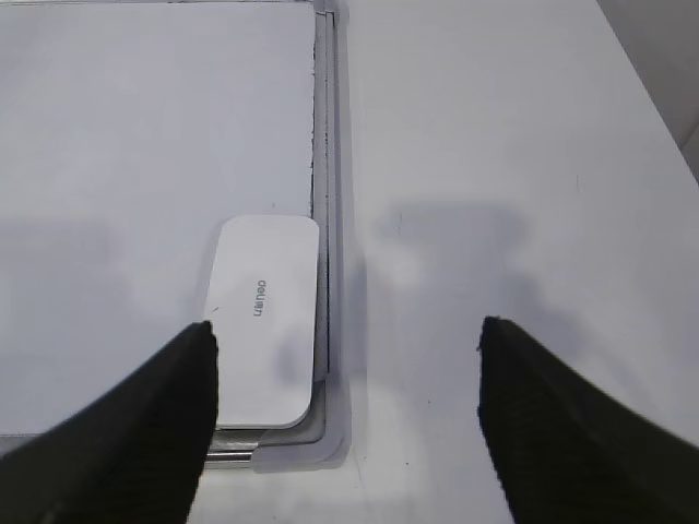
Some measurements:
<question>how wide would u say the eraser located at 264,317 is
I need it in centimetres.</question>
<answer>Roughly 5.6 cm.</answer>
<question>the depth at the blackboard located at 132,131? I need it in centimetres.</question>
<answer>I'd say 42.2 cm.</answer>
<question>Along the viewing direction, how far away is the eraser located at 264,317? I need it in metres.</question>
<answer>Estimated at 0.287 m.</answer>
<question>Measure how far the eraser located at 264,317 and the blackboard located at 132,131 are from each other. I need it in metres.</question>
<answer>Best guess: 0.224 m.</answer>
